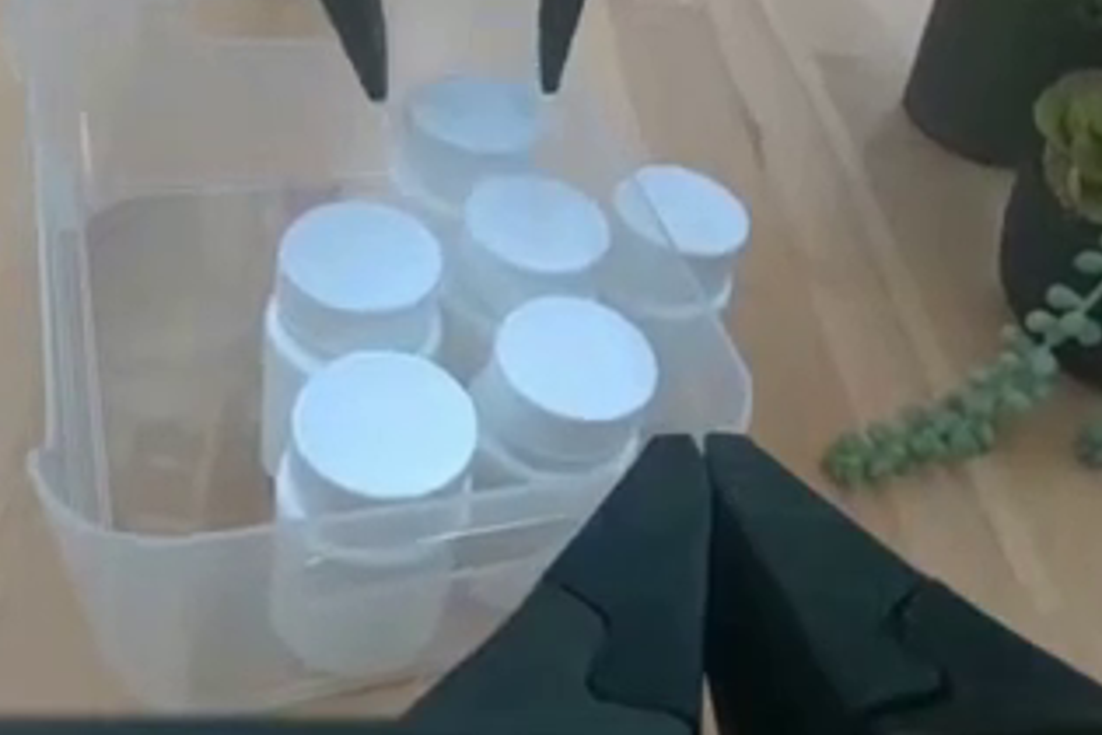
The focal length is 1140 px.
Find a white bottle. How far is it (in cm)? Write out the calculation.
Location: (362, 257)
Edges: (263, 335), (438, 342)
Span in pixels = sqrt((438 - 263)**2 + (342 - 335)**2) = 175 px
Physical span ~ 3.8 cm
Depth = focal length * physical span / span in pixels = 1140 * 3.8 / 175 = 24.8 cm
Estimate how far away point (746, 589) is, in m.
0.081
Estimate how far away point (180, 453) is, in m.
0.290
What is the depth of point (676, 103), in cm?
46.5
